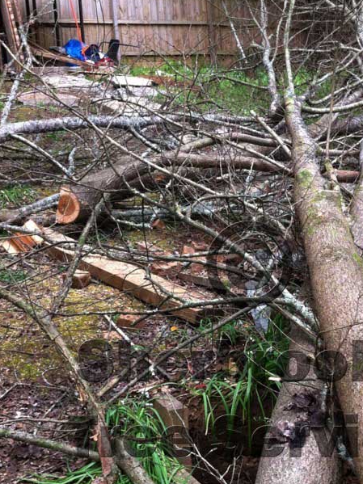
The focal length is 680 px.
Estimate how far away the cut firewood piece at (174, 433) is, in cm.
299.2
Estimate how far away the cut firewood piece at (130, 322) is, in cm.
398.2
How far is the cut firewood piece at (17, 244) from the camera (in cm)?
497.3
